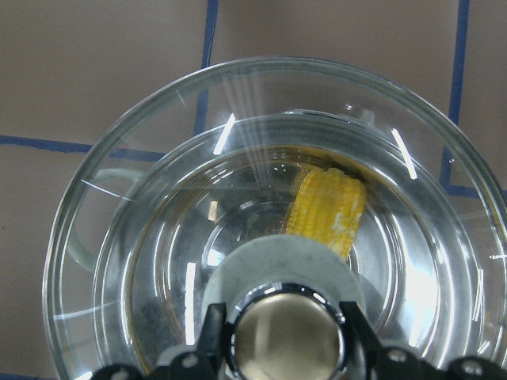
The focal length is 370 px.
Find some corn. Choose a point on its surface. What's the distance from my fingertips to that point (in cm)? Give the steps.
Where the fingertips would meet: at (283, 325), depth ≈ 16.0 cm
Corn: at (329, 203), depth ≈ 26.7 cm
Forward = object depth − fingertip depth = 26.7 − 16.0 = 10.7 cm
Right of the fingertips ≈ 4.1 cm
Down from the fingertips ≈ -4.8 cm
Total distance = √(forward² + right² + down²) = √(10.7² + 4.1² + (-4.8)²) = 12.4 cm
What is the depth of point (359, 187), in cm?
26.5
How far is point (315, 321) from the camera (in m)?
0.133
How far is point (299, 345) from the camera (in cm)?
13.2
